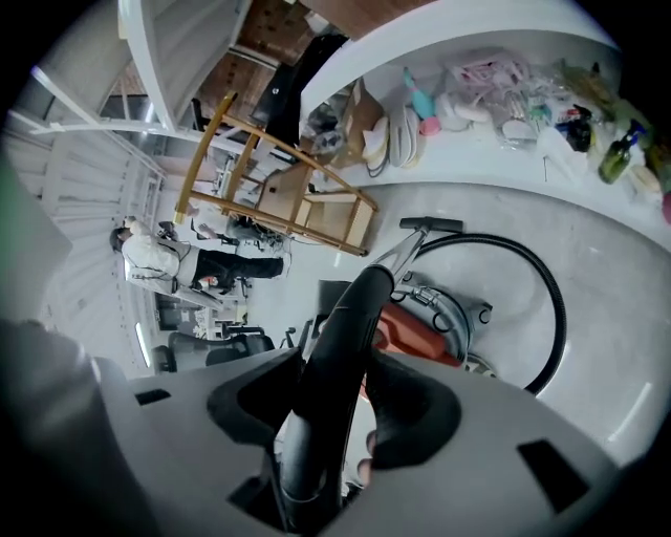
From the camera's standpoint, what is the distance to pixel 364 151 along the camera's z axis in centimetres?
54.0

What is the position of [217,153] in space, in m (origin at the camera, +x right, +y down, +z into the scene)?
(-1.305, -1.325, 1.292)

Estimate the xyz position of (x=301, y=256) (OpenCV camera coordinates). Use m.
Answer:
(-0.281, -0.130, 1.350)

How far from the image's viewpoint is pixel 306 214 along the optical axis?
3.961 feet

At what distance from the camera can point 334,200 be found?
962 mm

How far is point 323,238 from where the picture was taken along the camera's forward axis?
24.38 inches

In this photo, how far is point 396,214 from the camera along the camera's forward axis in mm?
699

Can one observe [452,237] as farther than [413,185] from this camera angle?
No

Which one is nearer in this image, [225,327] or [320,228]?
[225,327]

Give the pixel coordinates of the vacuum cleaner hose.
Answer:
(558, 305)

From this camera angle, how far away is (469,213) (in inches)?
18.25

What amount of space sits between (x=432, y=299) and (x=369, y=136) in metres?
0.63

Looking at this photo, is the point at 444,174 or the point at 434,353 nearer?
the point at 434,353

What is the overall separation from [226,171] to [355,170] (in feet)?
4.80

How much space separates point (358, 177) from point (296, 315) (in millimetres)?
1154

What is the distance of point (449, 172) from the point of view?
38.9 cm

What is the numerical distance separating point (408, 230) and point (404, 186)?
0.22 meters

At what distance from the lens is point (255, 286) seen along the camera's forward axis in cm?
246.7
